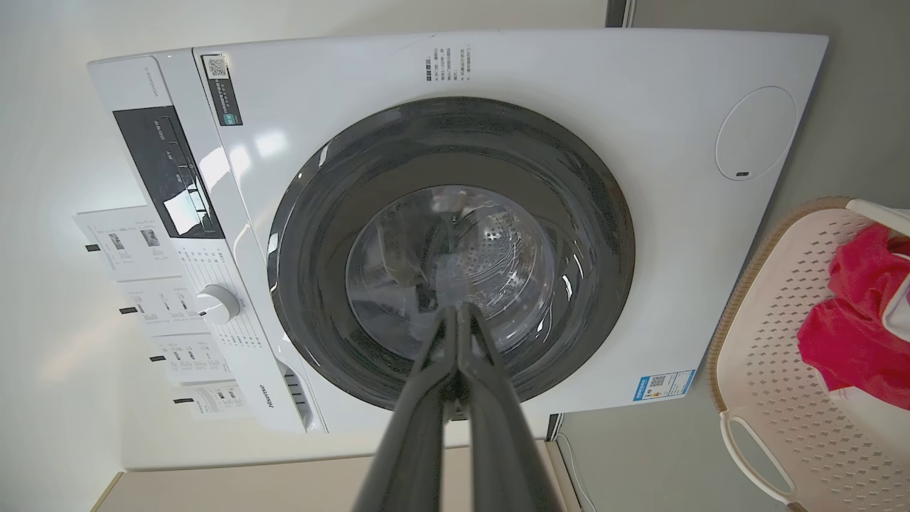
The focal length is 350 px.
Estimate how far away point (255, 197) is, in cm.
45.4
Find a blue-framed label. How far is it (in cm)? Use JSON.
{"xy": [668, 385], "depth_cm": 69.1}
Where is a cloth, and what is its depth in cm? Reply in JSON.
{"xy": [842, 343], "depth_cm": 38.9}
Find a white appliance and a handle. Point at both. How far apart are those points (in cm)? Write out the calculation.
White appliance: pixel (605, 136), depth ≈ 43.5 cm
Handle: pixel (731, 443), depth ≈ 42.3 cm
Difference across the image ≈ 41.4 cm
Depth difference = 43.5 - 42.3 = 1.2 cm
Total distance = √(difference across the image² + depth difference²) = √(41.4² + 1.2²) = 41.4 cm
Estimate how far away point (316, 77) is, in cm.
38.3
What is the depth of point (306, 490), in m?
1.622
